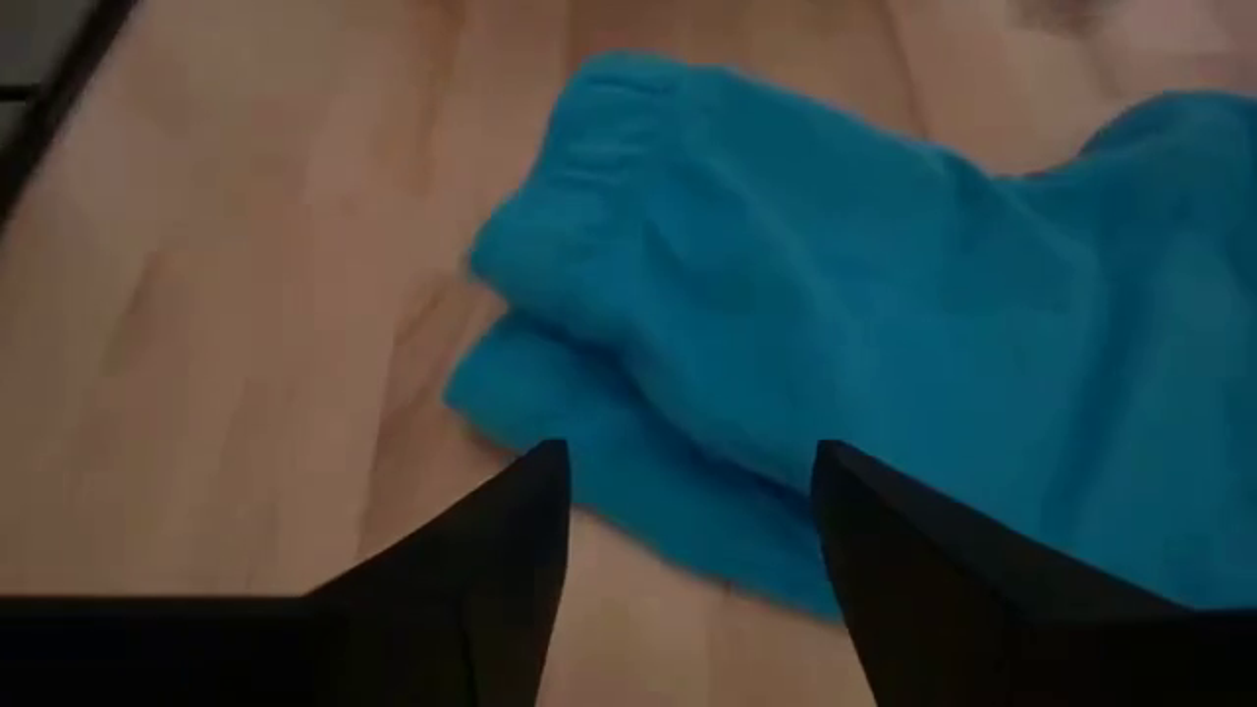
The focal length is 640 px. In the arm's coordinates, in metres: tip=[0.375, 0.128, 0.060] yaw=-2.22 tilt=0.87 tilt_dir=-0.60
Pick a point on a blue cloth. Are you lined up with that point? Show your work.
Blue cloth: at (782, 285)
Where the gripper would land if lowered straight down: (688, 553)
Gap right in the image ≈ 0.029 m
Gap up in the image ≈ 0.066 m
Image right, in the arm's axes = (cos(yaw), sin(yaw)) = (cos(-2.22), sin(-2.22)) = (-0.605, -0.797)
Image up, in the arm's axes = (-sin(yaw), cos(yaw)) = (0.797, -0.605)
Move = gap right * image right + gap up * image up = 0.029 * (-0.605, -0.797) + 0.066 * (0.797, -0.605) = (0.035, -0.063) m
Goal = tip + move = (0.375, 0.128) + (0.035, -0.063) = (0.410, 0.065) m
Distance to move = sqrt(0.035^2 + (-0.063)^2) = 0.072 m
Lined up (within 0.02 m)? 0.072 >= 0.02, so no
